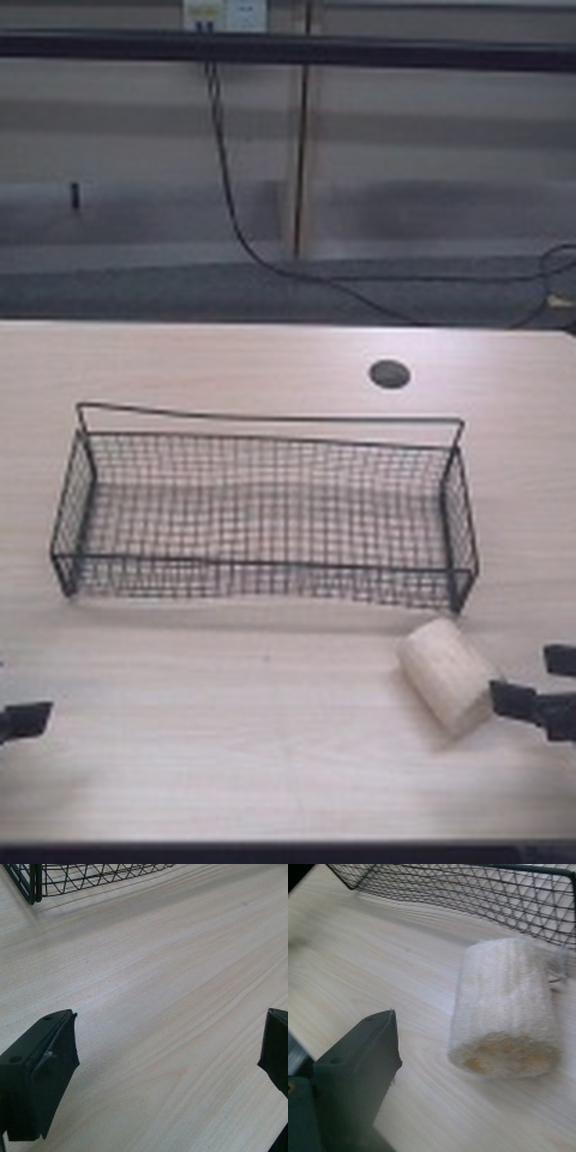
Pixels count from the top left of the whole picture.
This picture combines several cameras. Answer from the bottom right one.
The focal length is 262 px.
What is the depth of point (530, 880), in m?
0.260
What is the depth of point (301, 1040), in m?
0.288
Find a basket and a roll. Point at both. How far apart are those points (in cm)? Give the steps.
Basket: pixel (506, 894), depth: about 26.5 cm
Roll: pixel (504, 1008), depth: about 13.6 cm
Difference in the image plane: about 11.7 cm
Depth difference = 26.5 - 13.6 = 12.9 cm
Distance = sqrt(difference in the image plane^2 + depth difference^2) = sqrt(11.7^2 + 12.9^2) = 17.4 cm
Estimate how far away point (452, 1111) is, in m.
0.186
